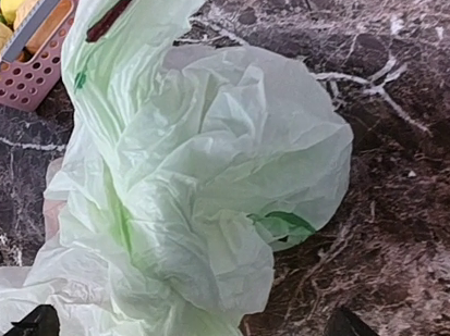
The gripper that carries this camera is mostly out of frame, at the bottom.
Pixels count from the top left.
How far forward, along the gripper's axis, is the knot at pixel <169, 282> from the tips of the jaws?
Roughly 17 millimeters.
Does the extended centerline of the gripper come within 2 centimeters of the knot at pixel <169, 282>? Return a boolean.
True
